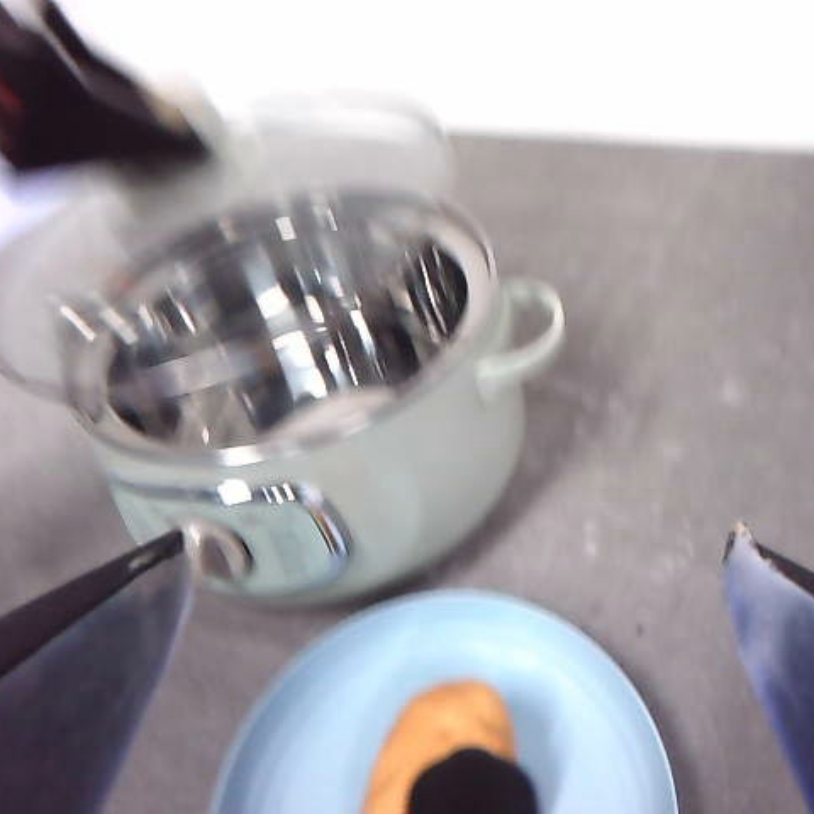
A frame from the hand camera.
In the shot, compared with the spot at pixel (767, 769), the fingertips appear higher.
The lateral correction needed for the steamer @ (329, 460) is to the left.
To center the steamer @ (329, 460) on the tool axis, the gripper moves 6 cm left and 8 cm down.
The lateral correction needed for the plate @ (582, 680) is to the right.
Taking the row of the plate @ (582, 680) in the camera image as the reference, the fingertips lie above it.
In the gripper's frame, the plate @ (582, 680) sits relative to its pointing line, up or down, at 18 cm down.
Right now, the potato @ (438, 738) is 21 cm from the gripper tips.
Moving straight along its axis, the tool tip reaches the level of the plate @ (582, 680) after 18 cm.
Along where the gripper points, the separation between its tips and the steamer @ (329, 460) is 20 cm.
